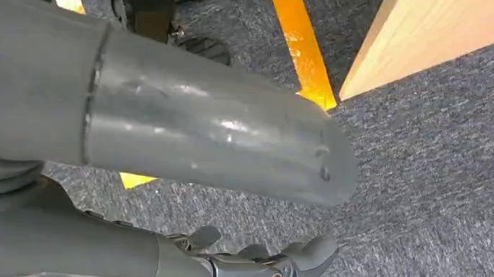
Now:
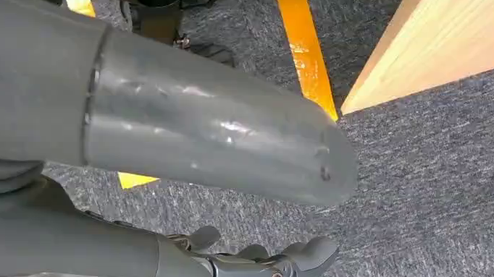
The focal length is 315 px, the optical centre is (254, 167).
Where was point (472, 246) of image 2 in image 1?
[478, 224]
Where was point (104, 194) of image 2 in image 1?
[107, 195]
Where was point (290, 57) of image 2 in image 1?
[285, 46]
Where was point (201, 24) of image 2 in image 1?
[194, 19]
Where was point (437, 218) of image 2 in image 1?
[442, 198]
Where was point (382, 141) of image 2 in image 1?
[382, 124]
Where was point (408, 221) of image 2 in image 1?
[412, 203]
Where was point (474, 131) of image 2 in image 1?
[473, 108]
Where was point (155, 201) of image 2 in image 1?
[158, 199]
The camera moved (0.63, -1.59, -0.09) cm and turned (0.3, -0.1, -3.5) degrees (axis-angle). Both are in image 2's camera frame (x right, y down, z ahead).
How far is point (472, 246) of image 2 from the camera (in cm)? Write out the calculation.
Same point in image 1: (478, 224)
Lens distortion: small
Without the rotation = (478, 224) rotated by (-0.3, 0.1, 3.5) degrees = (475, 239)
Parallax in y = 239 - 246 = -7 px, too small to triangulate
Depth by eye ≈ 65.3 cm
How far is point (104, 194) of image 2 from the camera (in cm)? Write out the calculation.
Same point in image 1: (107, 195)
Lens distortion: small
Without the rotation = (107, 195) rotated by (-0.3, 0.1, 3.5) degrees = (106, 188)
Parallax in y = 188 - 194 = -6 px, too small to triangulate
Depth by eye ≈ 78.4 cm
